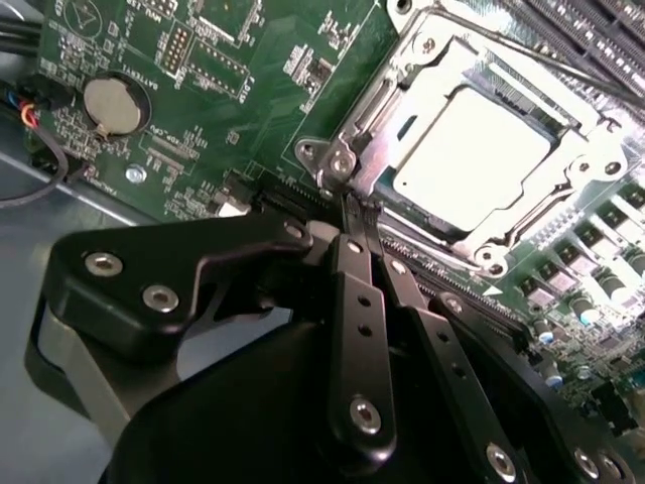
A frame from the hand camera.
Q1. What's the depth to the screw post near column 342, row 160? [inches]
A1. Depth: 5.6 in.

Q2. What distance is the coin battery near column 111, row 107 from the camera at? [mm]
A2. It's roughly 138 mm from the lens.

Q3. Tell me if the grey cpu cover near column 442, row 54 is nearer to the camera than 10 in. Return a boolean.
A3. True

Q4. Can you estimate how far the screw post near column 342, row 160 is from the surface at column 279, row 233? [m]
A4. My estimate is 0.046 m.

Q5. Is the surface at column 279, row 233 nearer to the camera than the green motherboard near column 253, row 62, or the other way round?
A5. The surface at column 279, row 233 sits closer.

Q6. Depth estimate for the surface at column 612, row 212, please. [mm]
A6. Looks like 151 mm.

